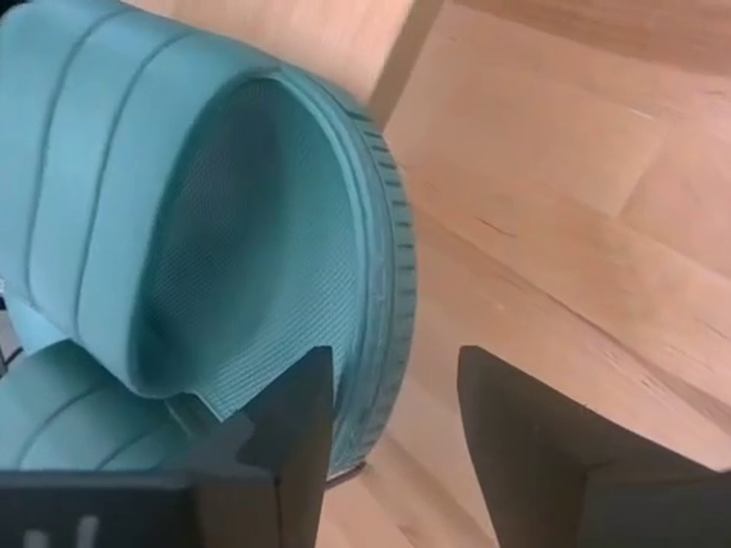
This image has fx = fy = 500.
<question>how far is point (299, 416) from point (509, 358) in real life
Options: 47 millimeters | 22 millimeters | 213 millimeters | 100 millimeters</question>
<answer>213 millimeters</answer>
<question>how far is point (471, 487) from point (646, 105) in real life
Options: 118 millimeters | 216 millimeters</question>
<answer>216 millimeters</answer>
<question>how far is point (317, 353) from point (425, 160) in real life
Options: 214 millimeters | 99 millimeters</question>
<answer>214 millimeters</answer>
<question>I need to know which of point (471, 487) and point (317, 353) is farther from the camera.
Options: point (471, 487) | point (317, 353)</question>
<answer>point (471, 487)</answer>
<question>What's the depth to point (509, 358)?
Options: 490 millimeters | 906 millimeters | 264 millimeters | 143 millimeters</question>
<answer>264 millimeters</answer>
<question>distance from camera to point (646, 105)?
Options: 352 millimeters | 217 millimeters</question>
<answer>217 millimeters</answer>
